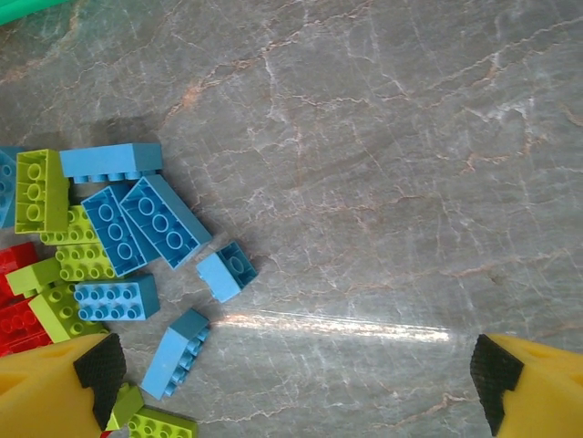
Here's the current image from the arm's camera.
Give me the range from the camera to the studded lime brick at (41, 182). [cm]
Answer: 27.6
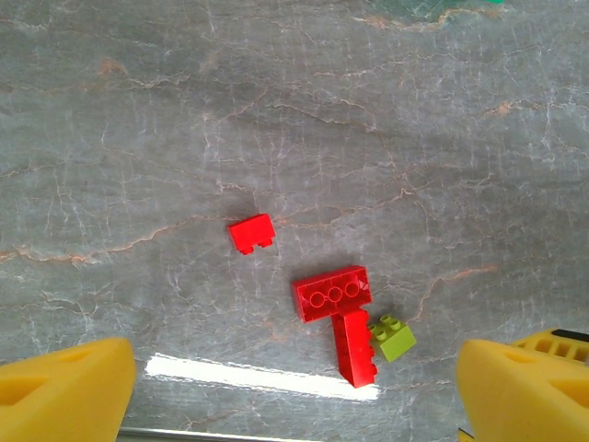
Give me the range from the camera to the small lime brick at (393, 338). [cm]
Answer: 30.9
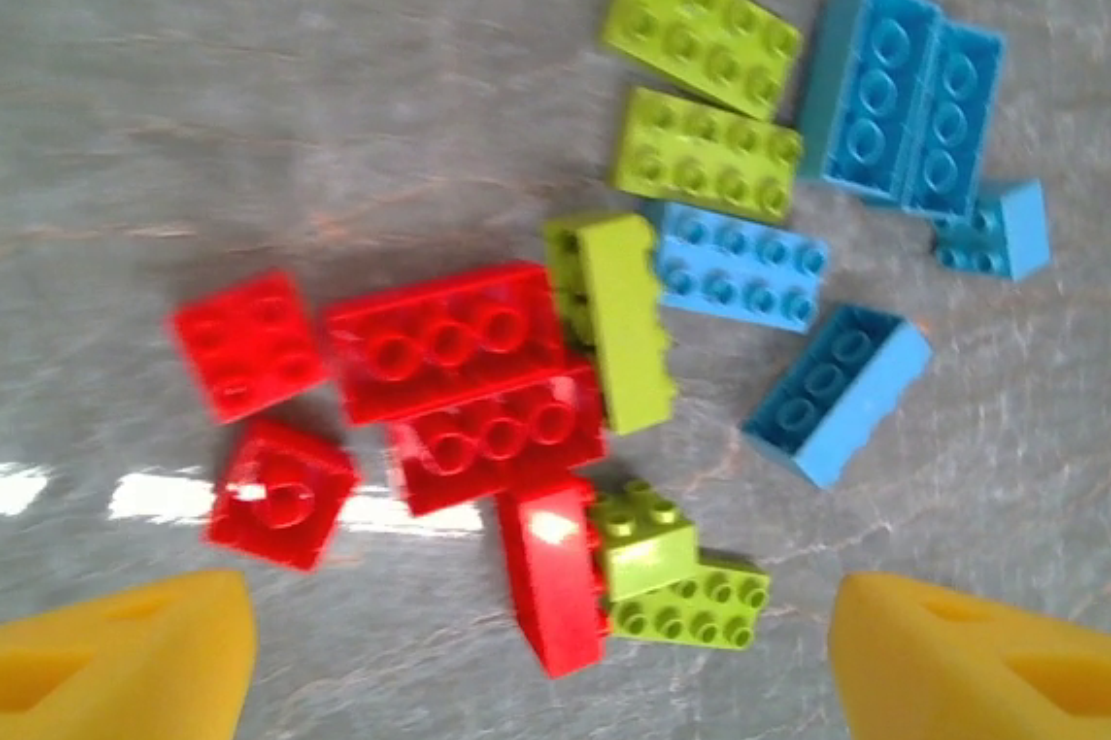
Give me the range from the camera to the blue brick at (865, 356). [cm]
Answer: 26.4
